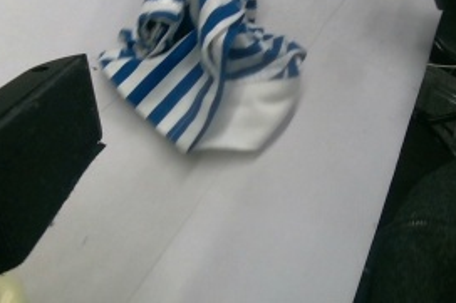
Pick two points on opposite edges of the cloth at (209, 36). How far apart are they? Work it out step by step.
Physical size ≈ 11.2 cm
Endpoints: (142, 10), (298, 71)
Apparent size = √((298 − 142)² + (71 − 10)²) = 168 px
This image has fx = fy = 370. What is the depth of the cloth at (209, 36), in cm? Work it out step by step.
Distance from the camera = focal length × physical size / apparent size = 370 × 11.2 / 168 = 24.7 cm
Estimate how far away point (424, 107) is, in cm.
33.1
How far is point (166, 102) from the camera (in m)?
0.24
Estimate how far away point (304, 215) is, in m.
0.24
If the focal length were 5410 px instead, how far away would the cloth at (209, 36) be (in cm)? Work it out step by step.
Distance from the camera = focal length × physical size / apparent size = 5410 × 11.2 / 168 = 360.7 cm
